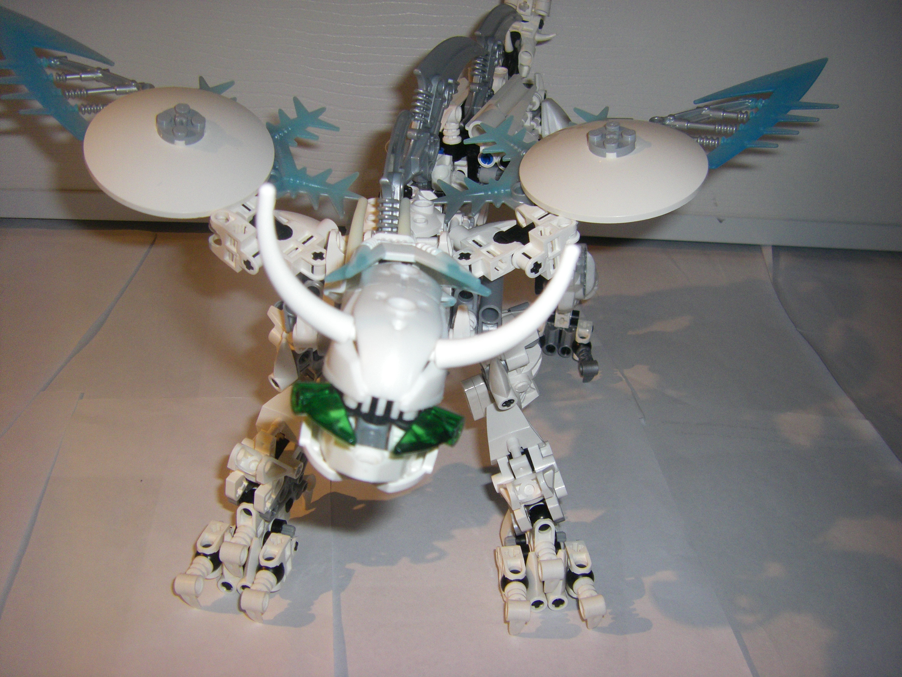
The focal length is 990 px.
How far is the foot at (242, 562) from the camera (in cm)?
37.3
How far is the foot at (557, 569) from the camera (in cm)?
37.4
